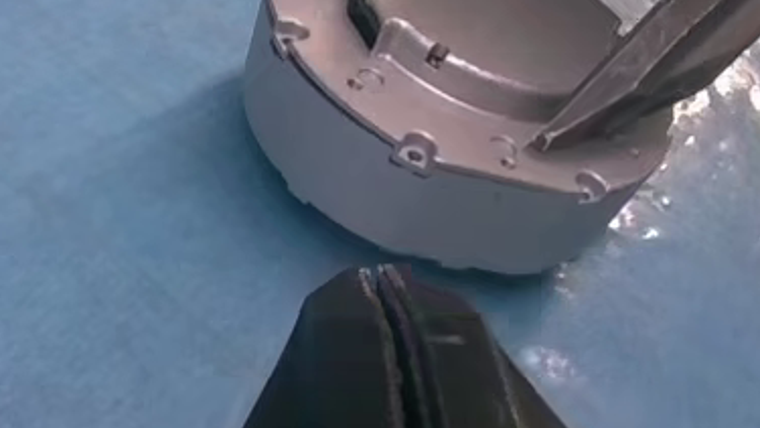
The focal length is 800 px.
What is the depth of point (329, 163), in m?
0.15
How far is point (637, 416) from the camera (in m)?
0.15
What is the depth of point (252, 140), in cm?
18.2
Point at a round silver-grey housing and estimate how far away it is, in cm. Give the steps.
Pixel: (406, 78)
Edges: (253, 46), (665, 150)
Apparent size = sqrt((665 - 253)**2 + (150 - 46)**2) = 425 px
Physical size ~ 8.4 cm
Distance from the camera = focal length * physical size / apparent size = 800 * 8.4 / 425 = 15.8 cm
